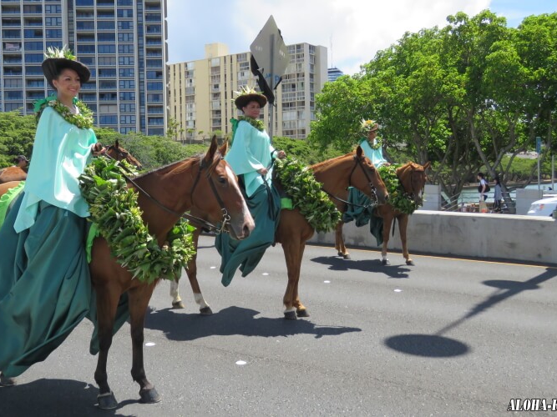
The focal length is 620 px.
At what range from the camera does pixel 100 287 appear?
489 centimetres

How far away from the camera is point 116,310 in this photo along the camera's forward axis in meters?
5.08

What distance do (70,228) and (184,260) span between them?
0.94 metres

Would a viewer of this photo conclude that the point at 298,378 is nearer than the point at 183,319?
Yes

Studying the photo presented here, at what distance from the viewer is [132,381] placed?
18.0 feet

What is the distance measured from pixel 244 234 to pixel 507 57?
94.0ft

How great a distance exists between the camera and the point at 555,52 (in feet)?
101

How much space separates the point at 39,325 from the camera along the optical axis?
4639mm

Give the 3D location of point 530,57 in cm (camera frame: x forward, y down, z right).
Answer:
(3123, -750, 1246)

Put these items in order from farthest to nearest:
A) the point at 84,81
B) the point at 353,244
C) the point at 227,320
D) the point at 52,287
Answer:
the point at 353,244 → the point at 227,320 → the point at 84,81 → the point at 52,287

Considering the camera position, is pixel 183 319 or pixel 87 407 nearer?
pixel 87 407

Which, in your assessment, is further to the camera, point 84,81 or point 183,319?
point 183,319

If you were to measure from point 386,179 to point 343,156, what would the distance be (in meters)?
3.35

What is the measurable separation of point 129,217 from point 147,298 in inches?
30.8

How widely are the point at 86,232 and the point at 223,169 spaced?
1.22 m

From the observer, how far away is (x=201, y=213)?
16.8 ft

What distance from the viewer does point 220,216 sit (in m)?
5.01

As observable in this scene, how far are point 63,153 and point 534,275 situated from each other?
8866mm

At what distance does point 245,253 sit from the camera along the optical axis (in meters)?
7.72

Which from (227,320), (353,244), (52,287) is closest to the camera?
(52,287)

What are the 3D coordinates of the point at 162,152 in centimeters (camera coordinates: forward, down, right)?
(6989, -645, -1327)

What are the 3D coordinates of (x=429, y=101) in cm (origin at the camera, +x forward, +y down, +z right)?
(3465, -595, 836)

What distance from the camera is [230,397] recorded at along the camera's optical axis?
16.8 ft
